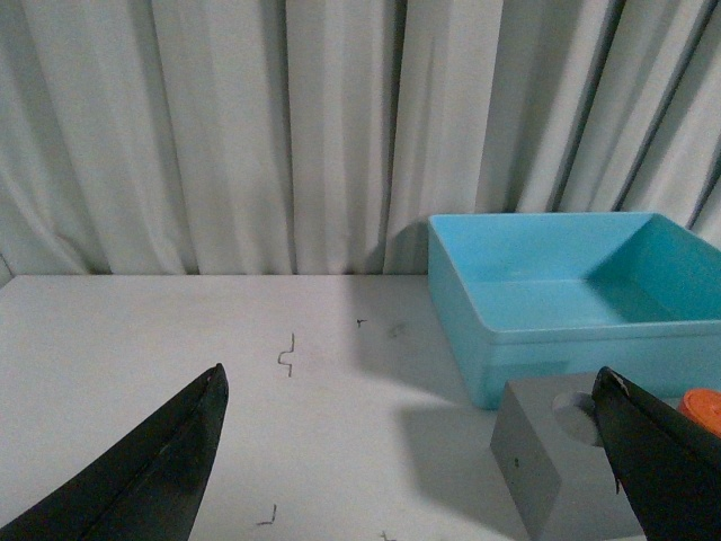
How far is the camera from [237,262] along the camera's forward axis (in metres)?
0.60

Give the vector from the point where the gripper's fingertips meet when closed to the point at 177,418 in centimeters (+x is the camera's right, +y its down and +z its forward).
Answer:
(-4.1, 0.4, -2.2)

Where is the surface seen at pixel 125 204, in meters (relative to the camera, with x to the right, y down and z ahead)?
(-0.281, -0.087, 0.534)

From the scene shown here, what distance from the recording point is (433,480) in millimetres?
359

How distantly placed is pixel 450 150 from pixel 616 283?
0.31m

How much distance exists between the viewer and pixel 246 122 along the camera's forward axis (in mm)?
491

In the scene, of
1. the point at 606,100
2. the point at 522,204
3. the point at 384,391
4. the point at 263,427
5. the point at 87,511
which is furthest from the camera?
the point at 522,204

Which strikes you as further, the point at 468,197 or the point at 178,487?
the point at 468,197

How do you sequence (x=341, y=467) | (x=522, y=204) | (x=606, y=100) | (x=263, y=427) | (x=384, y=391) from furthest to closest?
(x=522, y=204), (x=606, y=100), (x=384, y=391), (x=263, y=427), (x=341, y=467)

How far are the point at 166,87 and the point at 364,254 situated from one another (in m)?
0.30

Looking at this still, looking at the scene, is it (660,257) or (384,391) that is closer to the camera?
(384,391)

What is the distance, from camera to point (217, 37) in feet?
1.44

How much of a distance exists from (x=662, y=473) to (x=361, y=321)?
0.46 metres

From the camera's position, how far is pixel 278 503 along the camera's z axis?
1.122 feet

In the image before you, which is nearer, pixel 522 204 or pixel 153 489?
pixel 153 489

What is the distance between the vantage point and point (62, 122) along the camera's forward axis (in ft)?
1.55

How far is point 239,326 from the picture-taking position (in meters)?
0.52

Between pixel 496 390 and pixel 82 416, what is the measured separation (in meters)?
0.38

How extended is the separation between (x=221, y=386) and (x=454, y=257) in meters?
0.52

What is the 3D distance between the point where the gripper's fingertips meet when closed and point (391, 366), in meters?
0.38

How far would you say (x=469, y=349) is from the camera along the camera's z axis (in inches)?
16.51

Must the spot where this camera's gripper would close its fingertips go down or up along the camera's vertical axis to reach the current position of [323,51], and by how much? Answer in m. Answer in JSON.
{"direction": "up", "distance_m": 0.247}

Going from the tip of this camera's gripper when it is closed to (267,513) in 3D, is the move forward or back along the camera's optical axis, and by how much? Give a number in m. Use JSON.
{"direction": "forward", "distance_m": 0.233}

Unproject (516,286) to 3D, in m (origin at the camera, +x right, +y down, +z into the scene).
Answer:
(0.210, 0.013, 0.604)

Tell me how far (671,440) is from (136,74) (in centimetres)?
53.3

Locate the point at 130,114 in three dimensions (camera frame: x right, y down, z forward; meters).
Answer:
(-0.246, -0.174, 0.477)

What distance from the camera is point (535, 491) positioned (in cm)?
30.7
